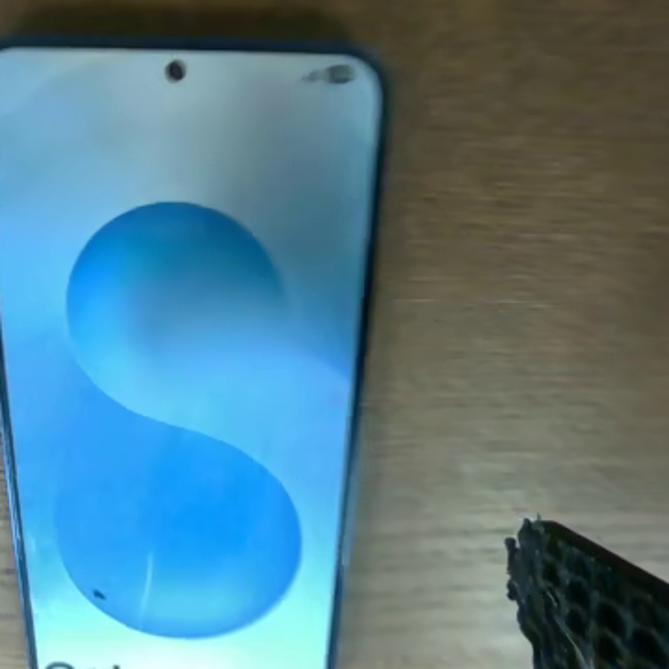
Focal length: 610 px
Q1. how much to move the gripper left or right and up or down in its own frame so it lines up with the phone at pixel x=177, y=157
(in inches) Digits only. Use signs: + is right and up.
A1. -0.5, 2.1

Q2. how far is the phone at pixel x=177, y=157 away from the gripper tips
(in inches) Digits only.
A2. 2.7

